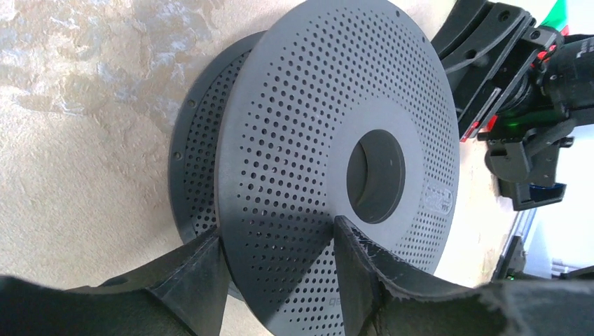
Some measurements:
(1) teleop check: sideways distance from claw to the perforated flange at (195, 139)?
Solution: Left: 5.4 centimetres.
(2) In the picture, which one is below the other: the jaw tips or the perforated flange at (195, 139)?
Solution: The jaw tips.
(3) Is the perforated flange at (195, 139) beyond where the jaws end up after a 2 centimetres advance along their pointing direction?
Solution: Yes.
